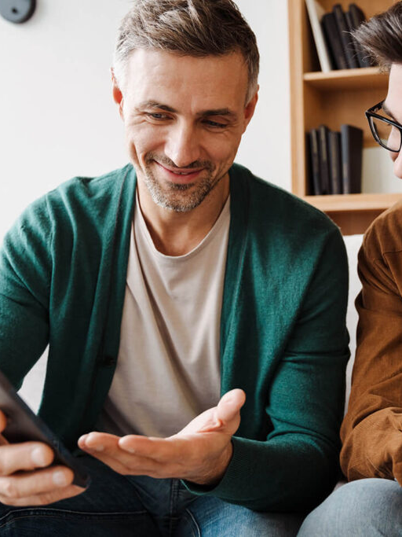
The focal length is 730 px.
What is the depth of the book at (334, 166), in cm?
271.7
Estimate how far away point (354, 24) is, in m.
2.668
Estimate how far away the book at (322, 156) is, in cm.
272.5
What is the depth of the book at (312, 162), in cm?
273.6
